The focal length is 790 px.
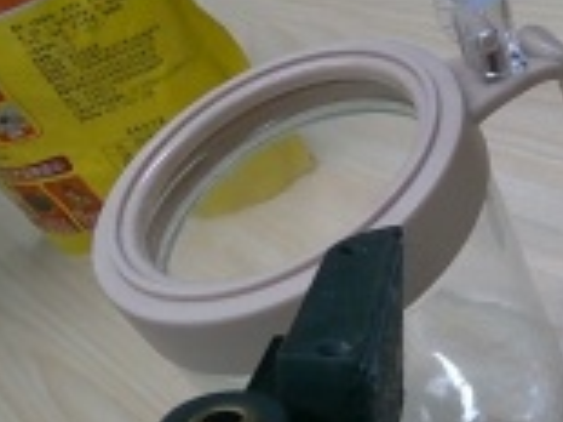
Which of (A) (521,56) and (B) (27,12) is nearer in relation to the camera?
(A) (521,56)

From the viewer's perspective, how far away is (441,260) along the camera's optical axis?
13.8 centimetres

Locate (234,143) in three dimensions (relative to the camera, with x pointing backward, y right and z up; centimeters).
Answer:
(-19.4, -1.0, 1.6)

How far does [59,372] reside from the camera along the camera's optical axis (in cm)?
30.0

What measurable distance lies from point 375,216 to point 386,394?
2.03 inches

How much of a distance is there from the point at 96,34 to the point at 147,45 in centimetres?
1.7

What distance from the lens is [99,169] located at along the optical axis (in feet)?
1.04

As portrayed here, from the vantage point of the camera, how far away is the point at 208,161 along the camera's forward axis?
192mm

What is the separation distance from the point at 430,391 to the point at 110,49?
183mm

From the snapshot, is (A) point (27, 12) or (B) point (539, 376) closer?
(B) point (539, 376)

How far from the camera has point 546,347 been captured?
185 mm

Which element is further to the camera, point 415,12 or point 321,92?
point 415,12

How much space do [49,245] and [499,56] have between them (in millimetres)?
260

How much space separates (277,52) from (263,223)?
128 mm

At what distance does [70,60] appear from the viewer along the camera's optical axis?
29.1 centimetres

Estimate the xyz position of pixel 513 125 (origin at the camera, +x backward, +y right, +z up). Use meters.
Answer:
(-0.283, 0.086, 0.032)

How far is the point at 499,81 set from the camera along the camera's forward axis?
153 millimetres

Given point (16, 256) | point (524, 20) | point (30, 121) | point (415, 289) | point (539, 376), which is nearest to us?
point (415, 289)

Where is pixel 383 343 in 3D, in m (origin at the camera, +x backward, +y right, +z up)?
(-0.081, 0.011, -0.014)

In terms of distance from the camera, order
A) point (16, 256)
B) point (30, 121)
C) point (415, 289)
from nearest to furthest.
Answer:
point (415, 289), point (30, 121), point (16, 256)

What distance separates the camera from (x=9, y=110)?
0.994ft

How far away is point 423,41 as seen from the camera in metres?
0.35

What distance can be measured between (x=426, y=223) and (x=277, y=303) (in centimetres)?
2.8
